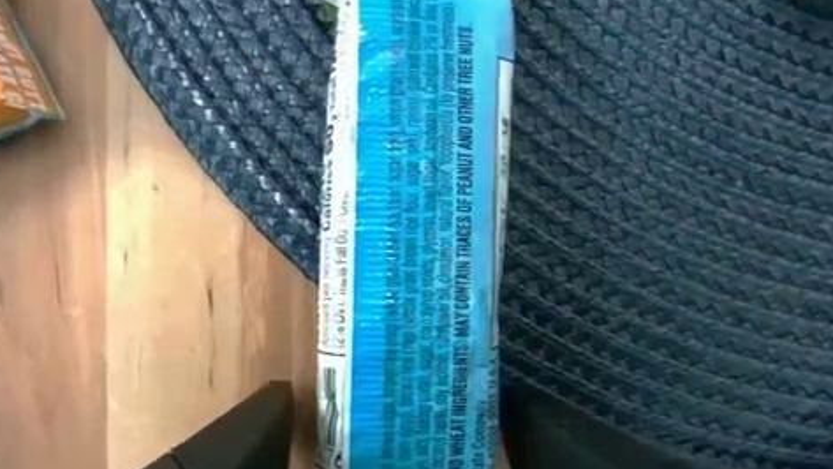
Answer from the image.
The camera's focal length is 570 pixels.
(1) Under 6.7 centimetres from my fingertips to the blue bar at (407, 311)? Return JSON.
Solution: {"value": true}
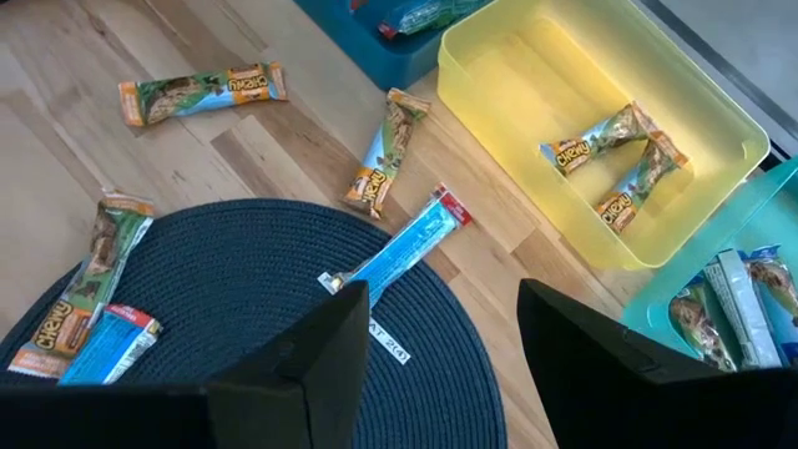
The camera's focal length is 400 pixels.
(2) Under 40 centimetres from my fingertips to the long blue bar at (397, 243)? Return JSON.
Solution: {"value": true}
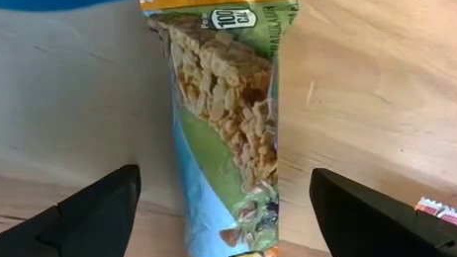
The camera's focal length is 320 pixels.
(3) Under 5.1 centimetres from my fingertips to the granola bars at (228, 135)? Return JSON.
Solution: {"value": true}
